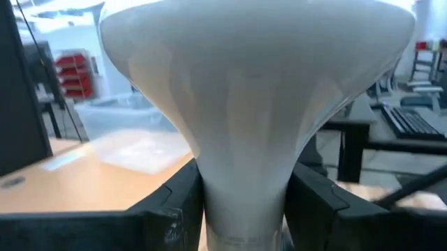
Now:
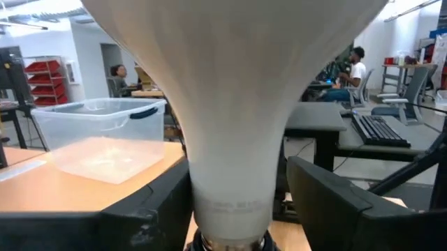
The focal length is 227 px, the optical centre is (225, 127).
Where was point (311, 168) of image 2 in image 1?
on the gripper
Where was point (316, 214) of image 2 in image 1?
on the gripper
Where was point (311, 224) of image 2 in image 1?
on the gripper
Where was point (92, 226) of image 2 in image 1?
on the gripper
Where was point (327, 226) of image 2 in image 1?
on the gripper
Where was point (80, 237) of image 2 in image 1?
on the gripper
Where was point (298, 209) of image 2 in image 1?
on the gripper
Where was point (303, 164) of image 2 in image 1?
on the gripper
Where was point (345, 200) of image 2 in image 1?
on the gripper
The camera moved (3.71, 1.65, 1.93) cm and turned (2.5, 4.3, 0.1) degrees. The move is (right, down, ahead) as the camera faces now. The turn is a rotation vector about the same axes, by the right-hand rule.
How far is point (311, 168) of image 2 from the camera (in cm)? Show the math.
Match in image 1: it moves with the camera, so can't triangulate
Depth by eye ~ 8.9 cm
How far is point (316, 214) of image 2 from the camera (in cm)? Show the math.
Match in image 1: it moves with the camera, so can't triangulate
Depth by eye ~ 8.0 cm
